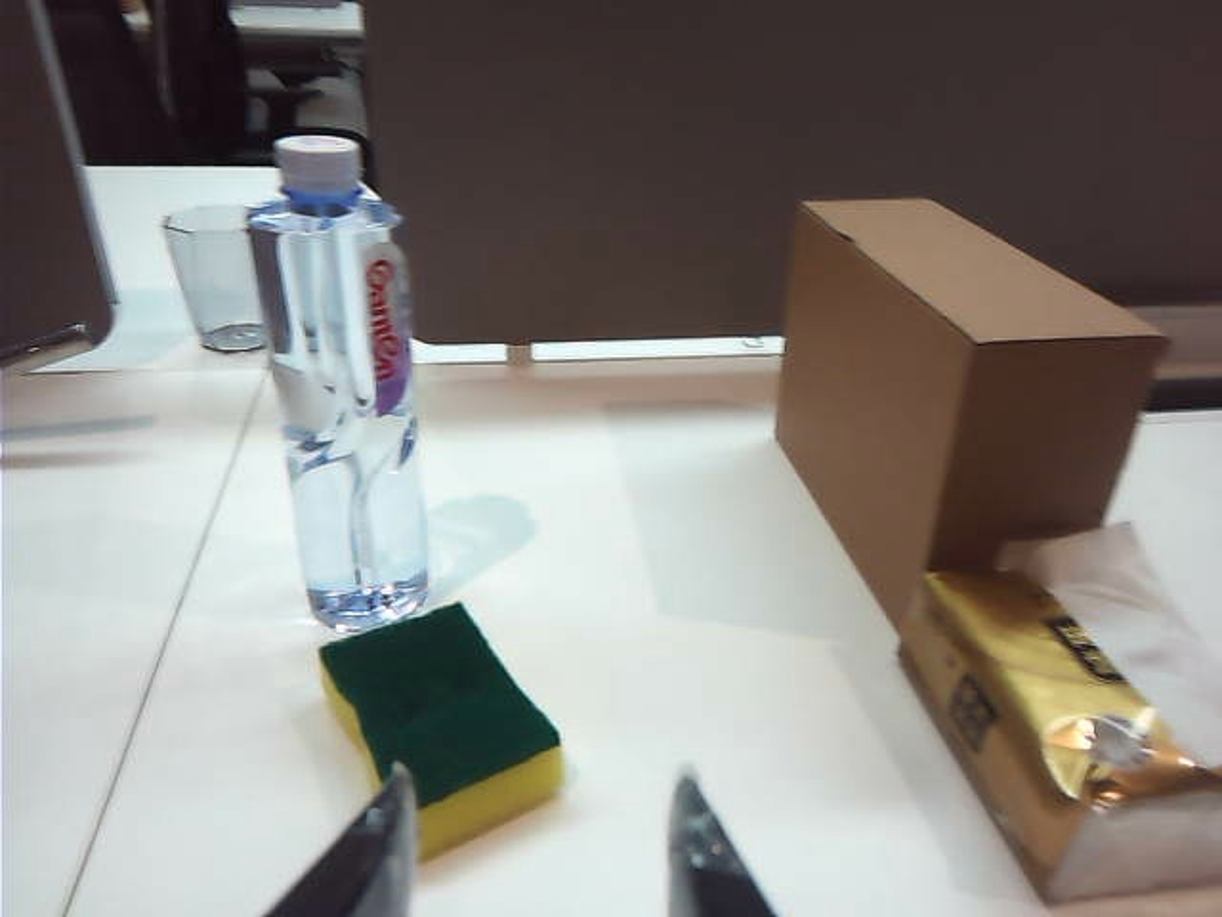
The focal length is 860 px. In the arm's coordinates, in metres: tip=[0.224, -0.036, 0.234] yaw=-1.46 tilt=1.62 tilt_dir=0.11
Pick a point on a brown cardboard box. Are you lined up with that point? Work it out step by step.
Brown cardboard box: at (965, 386)
Spot straight below the gripper: below the image
Offset right in the image ~ 0.153 m
Offset up in the image ~ 0.286 m
Image right, in the arm's axes = (cos(yaw), sin(yaw)) = (cos(-1.46), sin(-1.46)) = (0.111, -0.994)
Image up, in the arm's axes = (-sin(yaw), cos(yaw)) = (0.994, 0.111)
Move = offset right * image right + offset up * image up = 0.153 * (0.111, -0.994) + 0.286 * (0.994, 0.111) = (0.301, -0.120) m
Target = tip + move = (0.224, -0.036) + (0.301, -0.120) = (0.525, -0.156) m
Length of the move = sqrt(0.301**2 + (-0.120)**2) = 0.324 m
Lined up (within 0.02 m)? 0.324 >= 0.02, so no
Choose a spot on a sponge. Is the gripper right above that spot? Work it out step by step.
Sponge: at (422, 692)
Spot straight below the gripper: below the image
Offset right in the image ~ -0.080 m
Offset up in the image ~ 0.223 m
Image right, in the arm's axes = (cos(yaw), sin(yaw)) = (cos(-1.46), sin(-1.46)) = (0.111, -0.994)
Image up, in the arm's axes = (-sin(yaw), cos(yaw)) = (0.994, 0.111)
Move = offset right * image right + offset up * image up = -0.080 * (0.111, -0.994) + 0.223 * (0.994, 0.111) = (0.213, 0.104) m
Target = tip + move = (0.224, -0.036) + (0.213, 0.104) = (0.437, 0.068) m
Length of the move = sqrt(0.213**2 + 0.104**2) = 0.237 m
Lined up (within 0.02 m)? 0.237 >= 0.02, so no
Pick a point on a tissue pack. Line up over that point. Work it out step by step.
Tissue pack: at (1100, 803)
Spot straight below the gripper: below the image
Offset right in the image ~ 0.176 m
Offset up in the image ~ 0.157 m
Image right, in the arm's axes = (cos(yaw), sin(yaw)) = (cos(-1.46), sin(-1.46)) = (0.111, -0.994)
Image up, in the arm's axes = (-sin(yaw), cos(yaw)) = (0.994, 0.111)
Move = offset right * image right + offset up * image up = 0.176 * (0.111, -0.994) + 0.157 * (0.994, 0.111) = (0.176, -0.158) m
Target = tip + move = (0.224, -0.036) + (0.176, -0.158) = (0.400, -0.194) m
Length of the move = sqrt(0.176**2 + (-0.158)**2) = 0.237 m
Already lined up (within 0.02 m)? 0.237 >= 0.02, so no
